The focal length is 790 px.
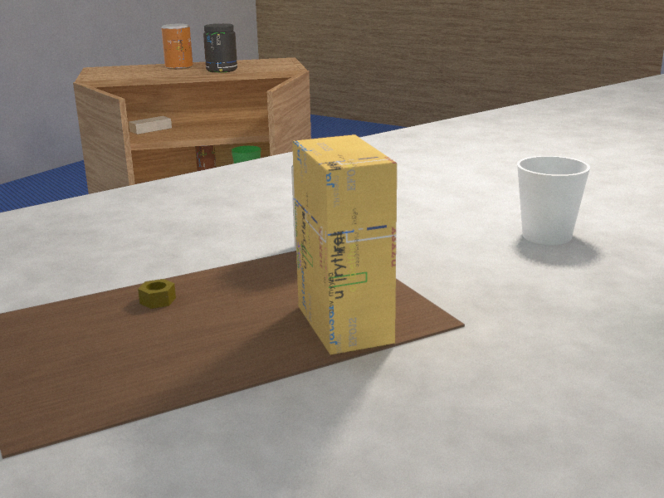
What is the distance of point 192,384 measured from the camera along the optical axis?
2.174 feet

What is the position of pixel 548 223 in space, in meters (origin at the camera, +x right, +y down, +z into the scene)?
(0.253, -0.030, 0.928)

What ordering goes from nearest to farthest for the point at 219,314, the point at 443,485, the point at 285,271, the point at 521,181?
the point at 443,485 < the point at 219,314 < the point at 285,271 < the point at 521,181

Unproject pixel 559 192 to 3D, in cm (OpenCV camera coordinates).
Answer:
(26.0, -6.5, 90.7)

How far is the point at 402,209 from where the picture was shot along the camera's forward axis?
106.9 cm

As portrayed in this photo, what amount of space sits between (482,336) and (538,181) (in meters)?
0.25

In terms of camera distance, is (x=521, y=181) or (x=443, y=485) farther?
(x=521, y=181)

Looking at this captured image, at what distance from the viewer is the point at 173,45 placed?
6.802ft

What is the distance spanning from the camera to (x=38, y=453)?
22.97 inches

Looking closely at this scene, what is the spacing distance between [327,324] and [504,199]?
487mm

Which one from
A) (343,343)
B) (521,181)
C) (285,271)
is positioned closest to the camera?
(343,343)

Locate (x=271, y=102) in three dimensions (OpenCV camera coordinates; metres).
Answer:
(-0.137, -0.334, 1.810)

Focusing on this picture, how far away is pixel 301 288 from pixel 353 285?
98mm

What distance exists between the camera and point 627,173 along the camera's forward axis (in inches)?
47.39

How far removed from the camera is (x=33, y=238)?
0.99 metres

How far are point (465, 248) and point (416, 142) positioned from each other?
19.59 inches

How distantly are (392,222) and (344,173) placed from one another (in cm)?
6.4

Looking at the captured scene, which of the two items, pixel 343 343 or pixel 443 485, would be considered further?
pixel 343 343

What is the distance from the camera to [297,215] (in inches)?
29.42

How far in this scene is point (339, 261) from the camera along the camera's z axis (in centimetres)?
67.2

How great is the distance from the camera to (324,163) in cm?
65.6

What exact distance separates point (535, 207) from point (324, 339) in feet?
1.15

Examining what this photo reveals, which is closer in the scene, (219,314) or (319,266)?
(319,266)
